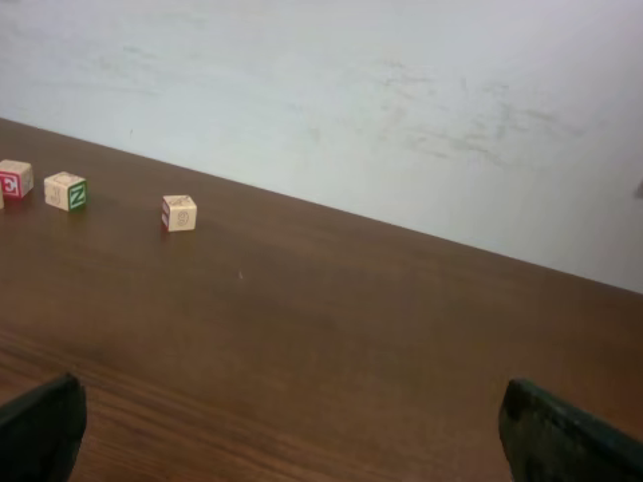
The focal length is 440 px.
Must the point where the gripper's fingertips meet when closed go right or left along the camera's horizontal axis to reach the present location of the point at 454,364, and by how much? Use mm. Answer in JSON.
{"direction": "right", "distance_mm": 127}

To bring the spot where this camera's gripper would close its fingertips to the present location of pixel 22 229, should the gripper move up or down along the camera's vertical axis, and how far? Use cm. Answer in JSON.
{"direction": "up", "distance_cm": 4.6}

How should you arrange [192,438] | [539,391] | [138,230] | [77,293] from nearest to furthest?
[539,391]
[192,438]
[77,293]
[138,230]

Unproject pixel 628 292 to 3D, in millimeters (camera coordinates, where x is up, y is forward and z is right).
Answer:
(-73, 638, 431)

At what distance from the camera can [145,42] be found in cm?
56.7

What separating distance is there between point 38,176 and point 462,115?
1.762ft

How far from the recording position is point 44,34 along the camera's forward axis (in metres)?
0.577

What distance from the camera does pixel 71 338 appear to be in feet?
1.023

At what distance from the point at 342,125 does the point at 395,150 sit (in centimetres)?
8.0

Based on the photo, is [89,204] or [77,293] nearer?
[77,293]

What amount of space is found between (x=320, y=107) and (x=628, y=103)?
36.5 cm

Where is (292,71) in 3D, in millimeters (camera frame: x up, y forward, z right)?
(220, 562, -38)

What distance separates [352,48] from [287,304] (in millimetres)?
332

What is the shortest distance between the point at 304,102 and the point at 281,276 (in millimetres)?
254

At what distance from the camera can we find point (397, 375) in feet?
1.213

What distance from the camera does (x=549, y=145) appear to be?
56.5cm

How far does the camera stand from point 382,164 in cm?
60.4

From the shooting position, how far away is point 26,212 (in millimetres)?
437

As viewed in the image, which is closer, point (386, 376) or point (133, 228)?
point (386, 376)

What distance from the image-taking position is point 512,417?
3.67 inches

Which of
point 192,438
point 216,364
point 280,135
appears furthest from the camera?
point 280,135

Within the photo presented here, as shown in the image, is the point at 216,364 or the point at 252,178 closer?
the point at 216,364

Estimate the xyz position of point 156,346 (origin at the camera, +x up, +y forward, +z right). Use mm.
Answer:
(-81, 327, -128)

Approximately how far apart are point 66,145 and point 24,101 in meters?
0.106

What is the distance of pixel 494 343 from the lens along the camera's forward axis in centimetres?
44.6

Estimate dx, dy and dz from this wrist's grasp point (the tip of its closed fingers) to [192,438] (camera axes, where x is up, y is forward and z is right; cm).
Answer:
(-9.1, 17.5, -7.5)

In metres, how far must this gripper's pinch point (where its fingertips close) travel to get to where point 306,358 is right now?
0.271
